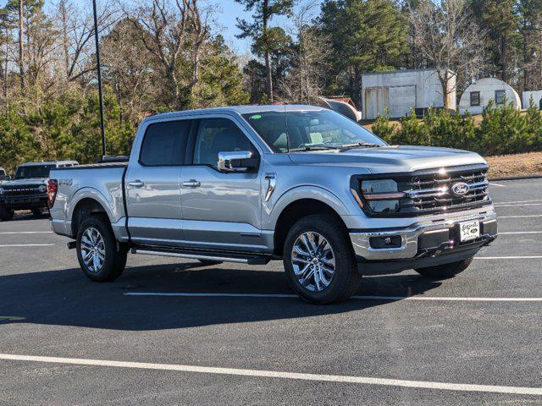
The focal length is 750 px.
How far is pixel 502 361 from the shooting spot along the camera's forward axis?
529 cm

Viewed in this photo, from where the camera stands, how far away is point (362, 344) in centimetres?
597

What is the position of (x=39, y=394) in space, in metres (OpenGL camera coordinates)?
(-1.60, -1.33, -5.20)

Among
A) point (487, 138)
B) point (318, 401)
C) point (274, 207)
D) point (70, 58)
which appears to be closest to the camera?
point (318, 401)

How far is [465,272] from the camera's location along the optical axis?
29.5 feet

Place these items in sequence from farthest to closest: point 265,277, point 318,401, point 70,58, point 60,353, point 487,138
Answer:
1. point 70,58
2. point 487,138
3. point 265,277
4. point 60,353
5. point 318,401

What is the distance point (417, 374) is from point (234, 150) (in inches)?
151

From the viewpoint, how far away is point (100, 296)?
9031 mm

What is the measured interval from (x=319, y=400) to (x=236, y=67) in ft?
185

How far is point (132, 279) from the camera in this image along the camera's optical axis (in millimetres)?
10328

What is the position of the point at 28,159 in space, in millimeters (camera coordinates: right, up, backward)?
(-11212, 2015, -34656)

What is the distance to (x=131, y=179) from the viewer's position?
950 centimetres

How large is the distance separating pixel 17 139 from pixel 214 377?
104 feet

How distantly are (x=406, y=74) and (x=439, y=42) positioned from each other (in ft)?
15.7

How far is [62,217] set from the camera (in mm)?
10711

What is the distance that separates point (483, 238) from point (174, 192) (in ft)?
11.7

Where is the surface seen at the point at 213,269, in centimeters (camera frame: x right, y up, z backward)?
(-82, -95, -1077)

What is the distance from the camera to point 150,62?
61688mm

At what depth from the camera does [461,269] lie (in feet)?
28.5

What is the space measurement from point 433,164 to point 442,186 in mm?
250

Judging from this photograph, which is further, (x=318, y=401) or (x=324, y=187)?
(x=324, y=187)

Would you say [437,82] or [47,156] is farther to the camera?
[437,82]

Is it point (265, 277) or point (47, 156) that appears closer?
point (265, 277)
